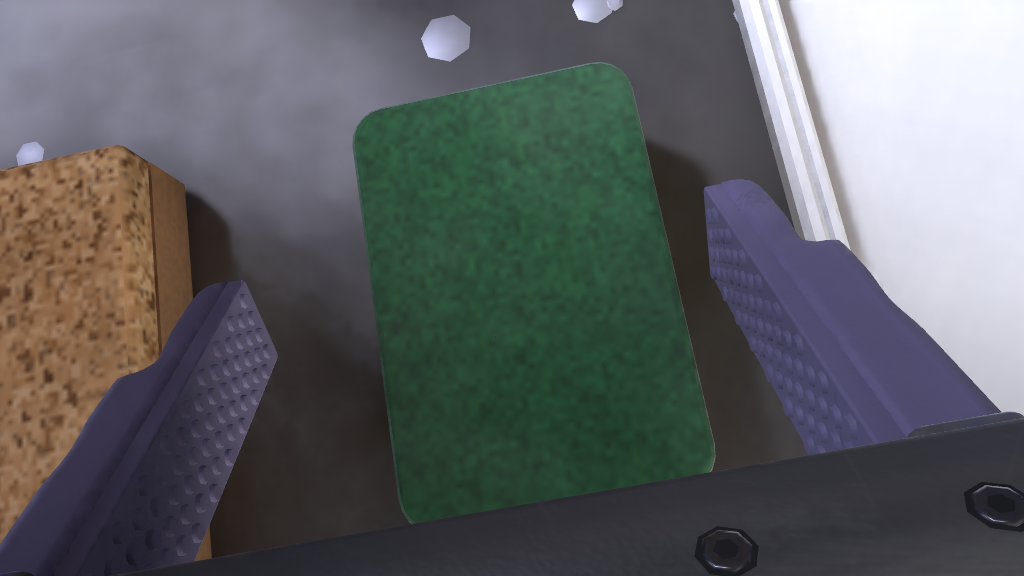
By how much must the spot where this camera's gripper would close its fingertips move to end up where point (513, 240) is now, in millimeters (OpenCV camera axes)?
(7, -8, 7)

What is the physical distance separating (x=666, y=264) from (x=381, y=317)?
0.061 metres

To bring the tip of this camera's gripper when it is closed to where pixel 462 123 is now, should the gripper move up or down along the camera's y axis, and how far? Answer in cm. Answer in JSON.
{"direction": "up", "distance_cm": 3.4}

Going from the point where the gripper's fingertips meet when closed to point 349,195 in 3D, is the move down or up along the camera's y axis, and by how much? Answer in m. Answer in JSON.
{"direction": "up", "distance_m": 0.022}

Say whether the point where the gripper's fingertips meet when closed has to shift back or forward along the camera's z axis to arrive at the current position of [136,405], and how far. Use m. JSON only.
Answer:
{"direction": "back", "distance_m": 0.037}

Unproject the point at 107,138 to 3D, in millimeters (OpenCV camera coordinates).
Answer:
(-116, -43, 214)

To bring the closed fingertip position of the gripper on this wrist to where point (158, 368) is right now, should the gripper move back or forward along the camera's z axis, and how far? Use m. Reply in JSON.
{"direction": "back", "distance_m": 0.028}

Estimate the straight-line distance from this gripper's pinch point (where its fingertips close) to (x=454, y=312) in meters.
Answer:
0.011

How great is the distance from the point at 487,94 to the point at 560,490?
8.8 centimetres

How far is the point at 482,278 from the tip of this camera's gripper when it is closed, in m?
0.006

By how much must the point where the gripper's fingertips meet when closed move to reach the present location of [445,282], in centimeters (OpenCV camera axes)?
(-0.8, 0.1, 0.7)

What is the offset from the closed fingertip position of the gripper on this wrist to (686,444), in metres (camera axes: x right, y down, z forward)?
(0.041, 0.034, -0.006)

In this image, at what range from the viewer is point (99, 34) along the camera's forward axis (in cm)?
22.2

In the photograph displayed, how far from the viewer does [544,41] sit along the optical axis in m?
0.204

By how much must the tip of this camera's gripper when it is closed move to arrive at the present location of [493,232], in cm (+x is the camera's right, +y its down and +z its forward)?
(0.3, -0.9, 0.8)

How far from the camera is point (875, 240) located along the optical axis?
178 millimetres

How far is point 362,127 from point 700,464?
0.103 metres

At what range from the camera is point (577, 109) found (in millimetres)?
164

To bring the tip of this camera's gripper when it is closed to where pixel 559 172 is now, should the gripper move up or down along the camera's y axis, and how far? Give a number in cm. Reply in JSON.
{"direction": "up", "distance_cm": 2.2}

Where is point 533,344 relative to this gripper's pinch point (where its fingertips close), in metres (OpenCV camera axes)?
(0.011, 0.014, 0.002)
